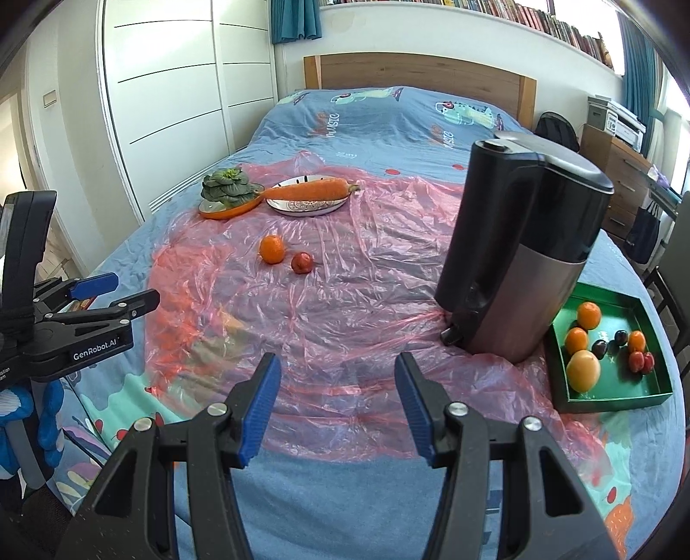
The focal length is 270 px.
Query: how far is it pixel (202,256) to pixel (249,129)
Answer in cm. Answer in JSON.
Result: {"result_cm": 143.7}
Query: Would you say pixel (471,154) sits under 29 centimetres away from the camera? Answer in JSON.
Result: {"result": true}
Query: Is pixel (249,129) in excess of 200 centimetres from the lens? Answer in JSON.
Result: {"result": false}
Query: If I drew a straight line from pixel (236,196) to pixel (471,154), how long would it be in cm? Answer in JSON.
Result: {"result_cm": 54.1}
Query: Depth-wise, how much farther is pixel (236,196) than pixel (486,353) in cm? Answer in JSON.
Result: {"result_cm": 30.1}
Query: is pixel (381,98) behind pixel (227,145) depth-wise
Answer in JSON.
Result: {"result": false}
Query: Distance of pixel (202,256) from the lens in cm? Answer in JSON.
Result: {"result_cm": 41.5}
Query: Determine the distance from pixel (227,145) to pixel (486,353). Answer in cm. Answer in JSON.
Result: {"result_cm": 158.5}
